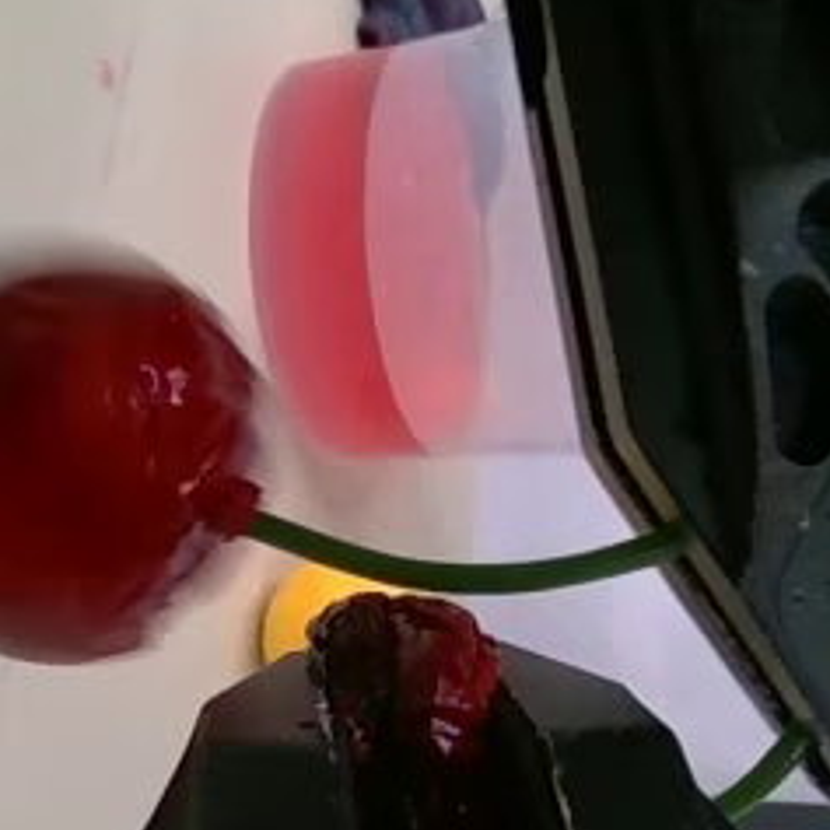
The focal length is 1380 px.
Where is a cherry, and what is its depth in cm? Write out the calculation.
Location: (54, 439)
Edges: (59, 271), (59, 660)
Size in the image = 660 − 271 = 389 px
True size ≈ 2.9 cm
Depth = focal length × true size / size in the image = 1380 × 2.9 / 389 = 10.3 cm
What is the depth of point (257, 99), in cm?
49.4
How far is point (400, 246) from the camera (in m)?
0.465
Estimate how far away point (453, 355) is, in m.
0.476
